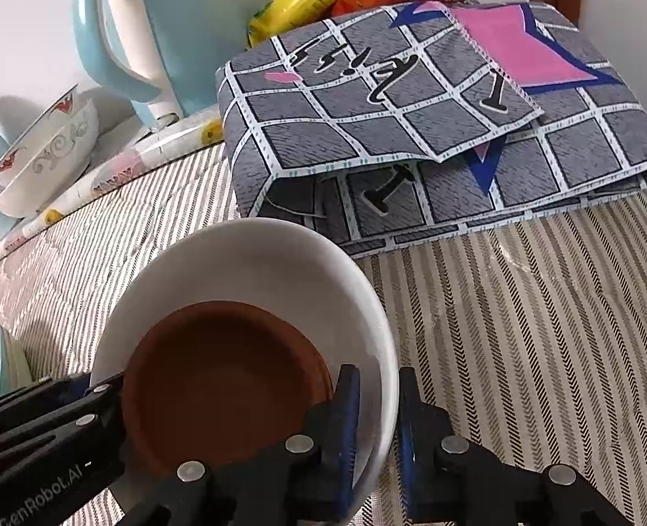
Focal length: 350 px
Please tell me the depth of the point at 134,476 as seen from the camera. [inches] Answer in JSON.
=> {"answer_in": 3.6}
Guess how far the point at 516,12 is from the lens. [inches] Answer in JSON.
=> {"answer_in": 6.9}
What is the distance between the camera and the point at 456,38 (inches)? Answer in JSON.
=> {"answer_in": 6.9}
